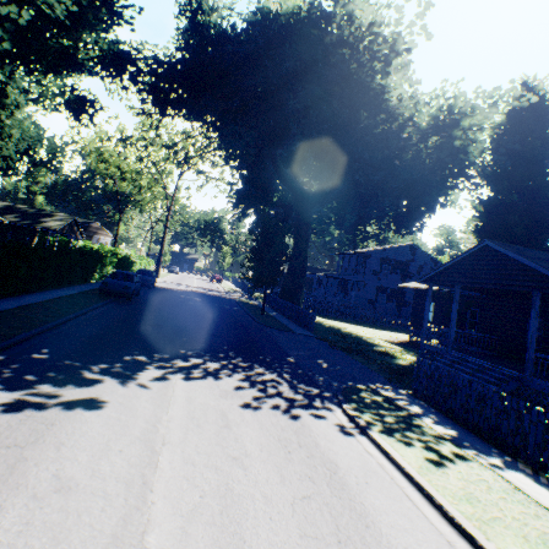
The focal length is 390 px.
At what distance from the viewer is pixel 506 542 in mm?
5949

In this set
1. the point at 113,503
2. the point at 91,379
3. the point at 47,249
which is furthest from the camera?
the point at 47,249

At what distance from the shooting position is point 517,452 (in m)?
9.75

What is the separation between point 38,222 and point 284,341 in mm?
33511

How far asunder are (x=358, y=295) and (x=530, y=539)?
142ft

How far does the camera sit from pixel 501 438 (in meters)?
10.2

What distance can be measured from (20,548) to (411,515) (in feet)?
16.8

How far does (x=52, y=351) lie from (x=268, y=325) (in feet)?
50.4

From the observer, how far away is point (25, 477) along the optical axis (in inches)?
202

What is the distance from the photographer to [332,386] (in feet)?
42.7

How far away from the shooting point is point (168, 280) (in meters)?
54.8

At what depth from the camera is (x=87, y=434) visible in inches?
259

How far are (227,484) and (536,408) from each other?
7.35 metres

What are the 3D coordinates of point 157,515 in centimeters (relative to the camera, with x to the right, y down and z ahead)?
(-142, 285, 500)

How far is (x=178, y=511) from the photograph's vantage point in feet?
16.9

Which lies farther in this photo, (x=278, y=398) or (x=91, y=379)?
(x=278, y=398)

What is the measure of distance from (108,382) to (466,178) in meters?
27.7

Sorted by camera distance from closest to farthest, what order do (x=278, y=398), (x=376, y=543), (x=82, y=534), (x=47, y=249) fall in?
1. (x=82, y=534)
2. (x=376, y=543)
3. (x=278, y=398)
4. (x=47, y=249)

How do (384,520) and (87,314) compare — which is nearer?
(384,520)

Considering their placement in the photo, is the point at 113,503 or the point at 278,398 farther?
the point at 278,398

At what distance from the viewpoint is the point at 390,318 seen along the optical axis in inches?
1751

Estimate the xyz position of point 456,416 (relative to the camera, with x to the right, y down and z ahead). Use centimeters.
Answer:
(513, 393, 1188)

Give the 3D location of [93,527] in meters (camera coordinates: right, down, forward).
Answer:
(-1.99, 2.74, 4.56)
